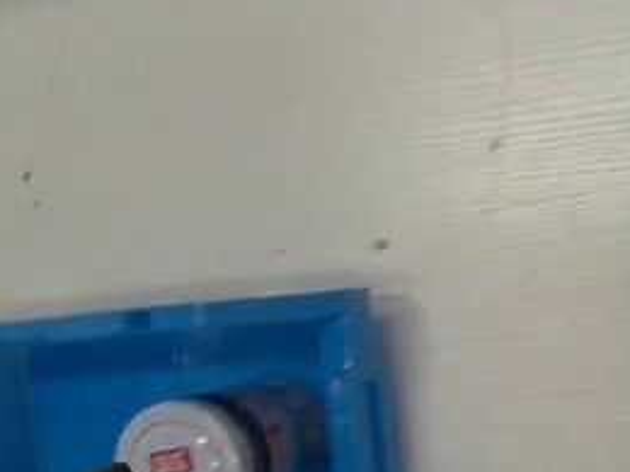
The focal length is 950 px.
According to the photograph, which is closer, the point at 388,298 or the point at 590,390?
the point at 590,390

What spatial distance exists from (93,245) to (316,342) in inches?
5.72

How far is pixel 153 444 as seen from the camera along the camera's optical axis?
0.415 meters

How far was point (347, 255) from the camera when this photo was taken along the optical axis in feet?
1.593

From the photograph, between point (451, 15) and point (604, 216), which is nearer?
point (604, 216)

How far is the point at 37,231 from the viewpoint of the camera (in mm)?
568

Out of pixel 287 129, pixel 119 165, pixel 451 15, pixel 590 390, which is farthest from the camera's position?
pixel 119 165

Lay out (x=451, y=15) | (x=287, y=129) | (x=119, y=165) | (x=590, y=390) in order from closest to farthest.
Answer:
(x=590, y=390), (x=451, y=15), (x=287, y=129), (x=119, y=165)

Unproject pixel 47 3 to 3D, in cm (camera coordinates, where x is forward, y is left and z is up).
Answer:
(56.9, 14.3, 12.4)

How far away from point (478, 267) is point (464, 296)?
0.016m

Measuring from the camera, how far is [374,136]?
482mm

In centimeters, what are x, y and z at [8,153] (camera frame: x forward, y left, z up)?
(57.8, 17.0, 4.4)

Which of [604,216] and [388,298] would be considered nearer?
[604,216]

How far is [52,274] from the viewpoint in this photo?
1.848 ft

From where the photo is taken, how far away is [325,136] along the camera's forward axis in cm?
49.4

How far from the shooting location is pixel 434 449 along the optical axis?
0.461 metres

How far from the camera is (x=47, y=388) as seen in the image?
1.840 ft

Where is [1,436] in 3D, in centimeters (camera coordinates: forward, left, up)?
(54.2, 17.2, -11.2)

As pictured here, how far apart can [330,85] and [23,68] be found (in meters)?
0.188

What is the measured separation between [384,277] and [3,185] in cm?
23.7

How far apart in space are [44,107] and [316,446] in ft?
0.815

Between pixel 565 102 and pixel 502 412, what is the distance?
0.149m

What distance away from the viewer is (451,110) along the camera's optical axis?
1.527ft
